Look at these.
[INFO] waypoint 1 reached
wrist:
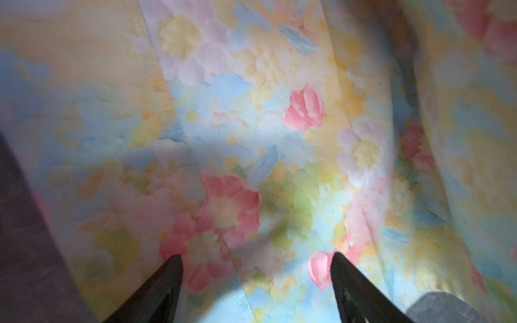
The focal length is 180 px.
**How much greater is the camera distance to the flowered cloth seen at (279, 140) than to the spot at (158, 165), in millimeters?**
Taking the spot at (158, 165) as the reference, the flowered cloth seen at (279, 140) is farther away by 22 mm.

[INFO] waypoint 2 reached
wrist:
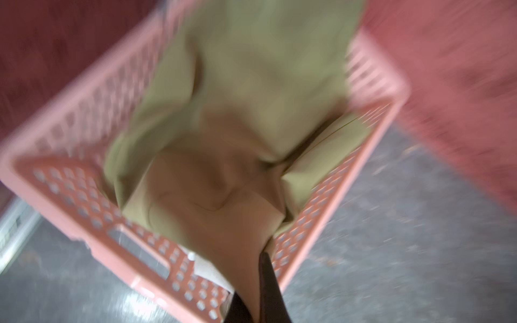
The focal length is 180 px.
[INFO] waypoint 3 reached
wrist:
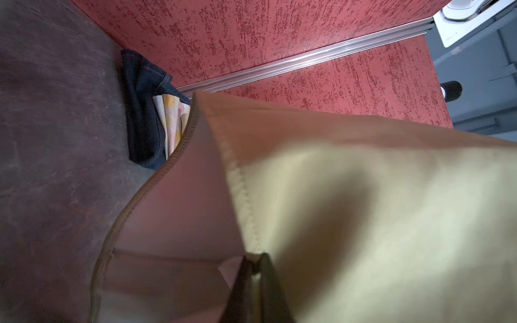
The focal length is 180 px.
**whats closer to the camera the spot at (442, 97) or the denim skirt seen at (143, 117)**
Checking the spot at (442, 97) against the denim skirt seen at (143, 117), the one with less depth is the denim skirt seen at (143, 117).

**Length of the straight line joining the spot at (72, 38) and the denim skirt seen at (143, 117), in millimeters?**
distance from the spot at (72, 38) to the denim skirt seen at (143, 117) is roughly 133 mm

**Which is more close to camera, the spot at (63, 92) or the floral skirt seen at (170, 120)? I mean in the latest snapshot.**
Looking at the spot at (63, 92) and the floral skirt seen at (170, 120), the camera sits closer to the spot at (63, 92).

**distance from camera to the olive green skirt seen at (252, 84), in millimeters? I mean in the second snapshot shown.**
The range from the camera to the olive green skirt seen at (252, 84) is 215 mm.

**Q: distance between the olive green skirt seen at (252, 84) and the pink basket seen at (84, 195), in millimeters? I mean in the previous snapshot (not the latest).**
The olive green skirt seen at (252, 84) and the pink basket seen at (84, 195) are 201 mm apart.

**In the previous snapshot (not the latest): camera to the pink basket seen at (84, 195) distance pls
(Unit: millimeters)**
The distance from the camera to the pink basket seen at (84, 195) is 172 mm.

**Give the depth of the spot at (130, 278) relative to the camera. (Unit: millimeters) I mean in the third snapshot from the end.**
The spot at (130, 278) has a depth from the camera of 92 mm.

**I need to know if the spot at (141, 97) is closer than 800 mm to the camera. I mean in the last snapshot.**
Yep

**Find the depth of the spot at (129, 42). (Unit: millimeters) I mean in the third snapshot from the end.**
The spot at (129, 42) appears at a camera distance of 94 mm.

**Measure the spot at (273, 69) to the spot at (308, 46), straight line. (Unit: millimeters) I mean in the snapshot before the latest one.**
The spot at (273, 69) and the spot at (308, 46) are 49 mm apart.

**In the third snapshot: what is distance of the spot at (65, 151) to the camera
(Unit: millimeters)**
The spot at (65, 151) has a depth from the camera of 221 mm.

